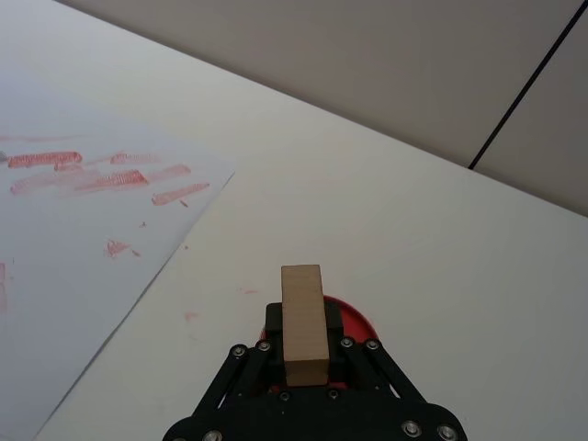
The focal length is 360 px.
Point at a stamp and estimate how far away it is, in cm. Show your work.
Location: (303, 298)
Edge pixels: (282, 326), (325, 324)
Apparent size = √((325 - 282)² + (326 - 324)²) = 43 px
True size ≈ 1.7 cm
Distance = focal length · true size / apparent size = 360 · 1.7 / 43 = 14.2 cm
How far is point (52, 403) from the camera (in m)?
0.165
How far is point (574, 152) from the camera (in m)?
0.344
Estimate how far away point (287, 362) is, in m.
0.136
